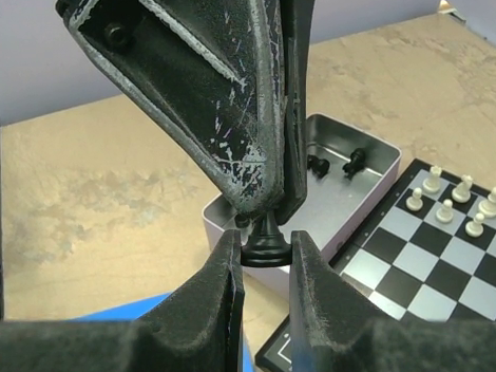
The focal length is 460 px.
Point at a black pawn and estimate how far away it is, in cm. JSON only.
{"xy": [268, 248], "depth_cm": 12.5}
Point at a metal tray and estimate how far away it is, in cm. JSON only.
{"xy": [334, 208], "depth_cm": 48.5}
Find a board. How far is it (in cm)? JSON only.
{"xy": [433, 274], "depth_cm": 40.9}
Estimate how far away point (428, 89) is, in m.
0.620
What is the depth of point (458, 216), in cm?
45.1
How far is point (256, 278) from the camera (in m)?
0.424
